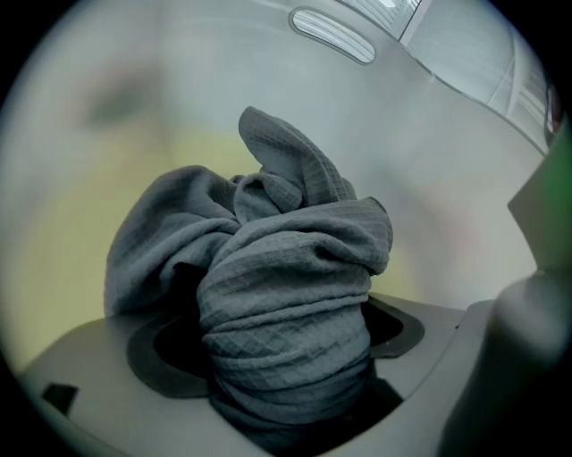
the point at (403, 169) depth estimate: 57.4 cm.
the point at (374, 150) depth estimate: 48.8 cm.
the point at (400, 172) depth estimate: 56.7 cm.
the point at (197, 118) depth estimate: 30.0 cm.
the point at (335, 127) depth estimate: 38.7 cm.
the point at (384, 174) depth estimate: 57.8 cm.
